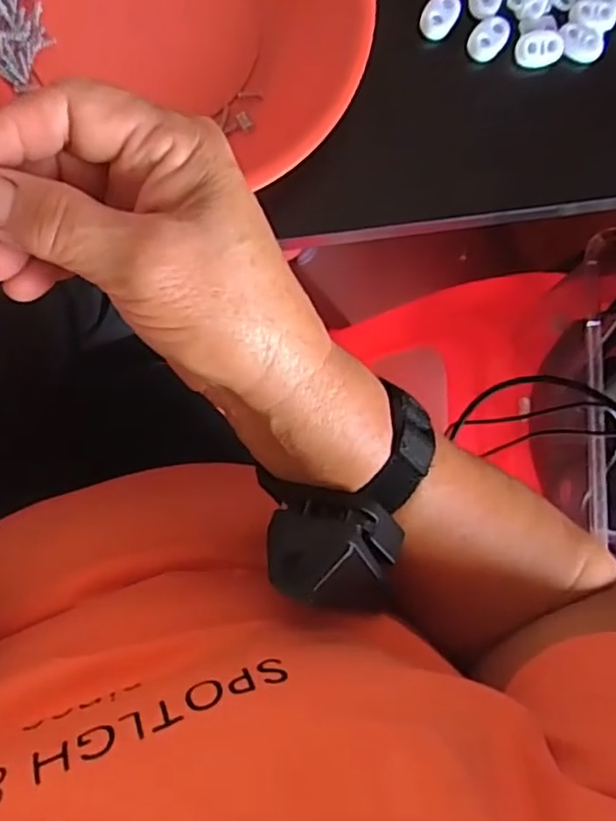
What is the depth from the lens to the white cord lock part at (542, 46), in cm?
31.2
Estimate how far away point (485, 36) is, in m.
0.31
